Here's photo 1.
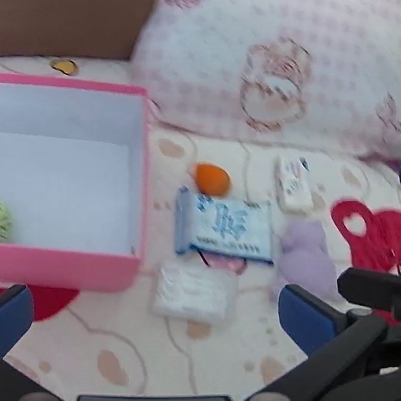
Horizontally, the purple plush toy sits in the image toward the right.
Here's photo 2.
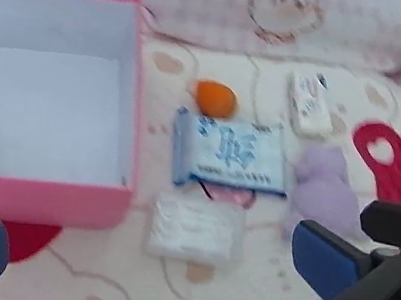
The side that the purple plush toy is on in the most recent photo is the right.
